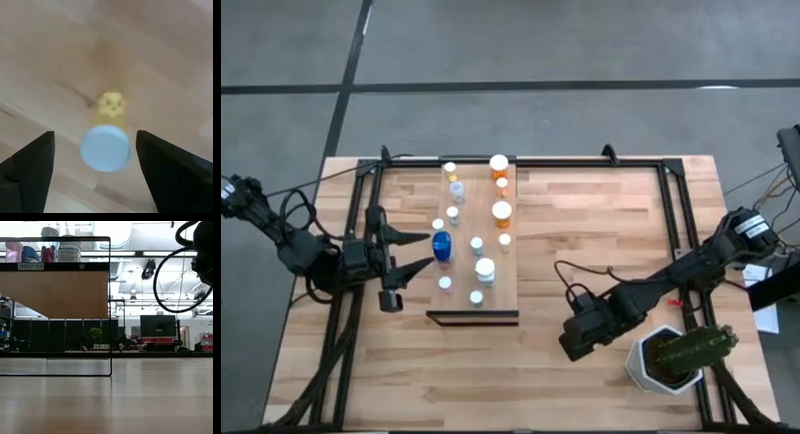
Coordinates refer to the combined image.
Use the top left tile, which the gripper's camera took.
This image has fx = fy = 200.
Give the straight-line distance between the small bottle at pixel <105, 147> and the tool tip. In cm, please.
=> 1.7
